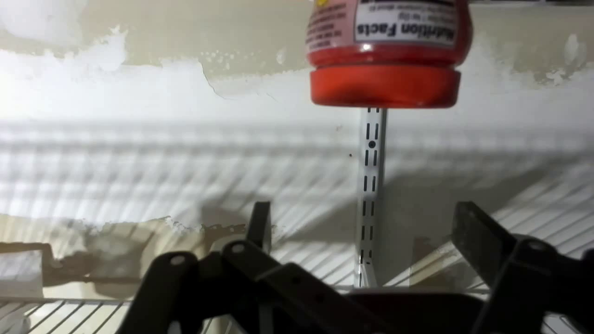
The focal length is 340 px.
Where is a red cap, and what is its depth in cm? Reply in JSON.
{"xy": [384, 86], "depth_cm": 12.5}
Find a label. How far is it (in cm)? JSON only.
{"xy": [403, 21], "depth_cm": 11.7}
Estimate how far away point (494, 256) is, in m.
0.128
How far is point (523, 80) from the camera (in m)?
0.385
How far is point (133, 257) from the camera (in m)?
0.454
